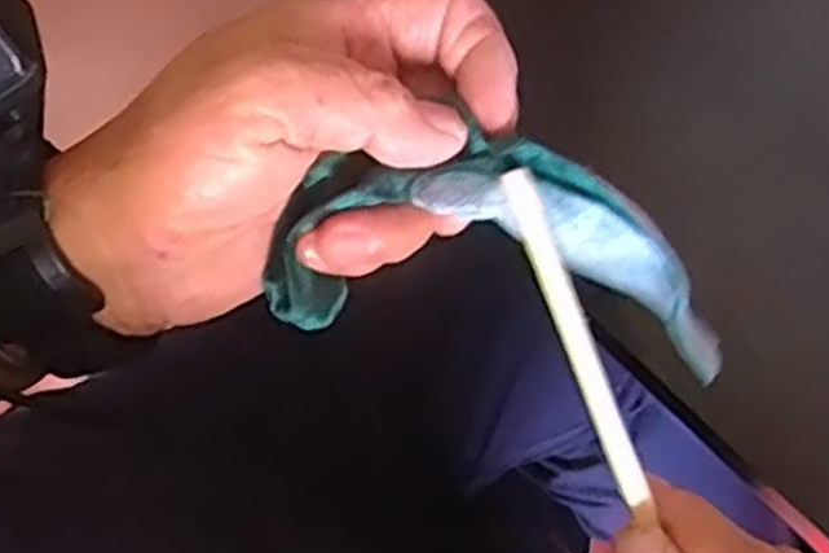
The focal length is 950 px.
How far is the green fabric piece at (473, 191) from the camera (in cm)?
26.4
